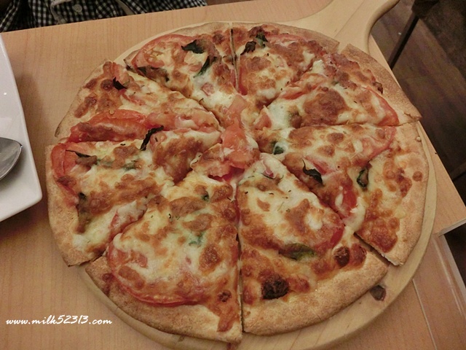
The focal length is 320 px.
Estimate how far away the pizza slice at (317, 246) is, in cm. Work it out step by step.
Edge pixels: (268, 154), (268, 334)
True size: about 13.1 cm
Apparent size = 334 - 154 = 180 px
Distance from the camera = focal length * true size / apparent size = 320 * 13.1 / 180 = 23.3 cm
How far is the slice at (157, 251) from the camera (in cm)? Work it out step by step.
Edge pixels: (192, 171), (192, 336)
True size: about 12.0 cm
Apparent size = 336 - 171 = 165 px
Distance from the camera = focal length * true size / apparent size = 320 * 12.0 / 165 = 23.3 cm
